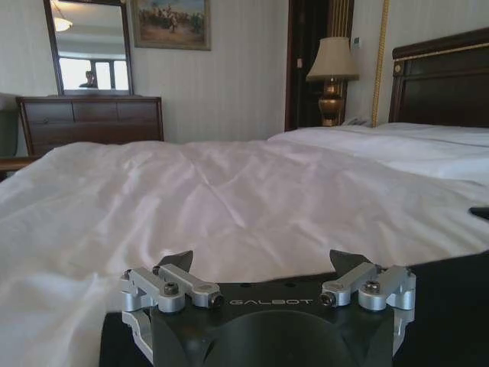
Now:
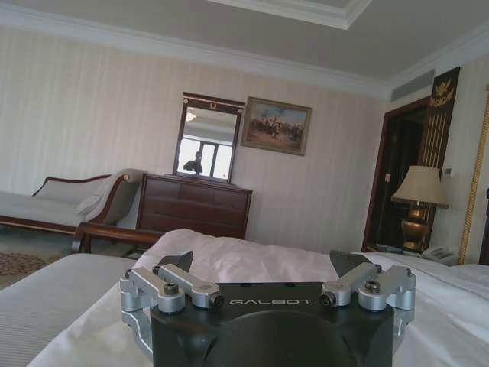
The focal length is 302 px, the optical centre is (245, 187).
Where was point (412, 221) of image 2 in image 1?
[328, 98]
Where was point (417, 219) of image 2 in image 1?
[332, 95]
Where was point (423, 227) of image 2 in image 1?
[338, 102]
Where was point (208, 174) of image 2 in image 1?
[104, 88]
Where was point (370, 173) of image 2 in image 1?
[282, 61]
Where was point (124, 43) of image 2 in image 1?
out of view
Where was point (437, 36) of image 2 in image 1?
out of view
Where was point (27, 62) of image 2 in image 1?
out of view
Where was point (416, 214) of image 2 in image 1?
[331, 90]
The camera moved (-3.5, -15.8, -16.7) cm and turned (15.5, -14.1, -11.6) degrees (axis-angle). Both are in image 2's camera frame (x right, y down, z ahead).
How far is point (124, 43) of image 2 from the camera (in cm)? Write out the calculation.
Match in image 1: out of view, so can't triangulate
Depth ≈ 352.6 cm
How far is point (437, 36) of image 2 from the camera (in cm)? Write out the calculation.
Match in image 1: out of view, so can't triangulate
Depth ≈ 268.0 cm
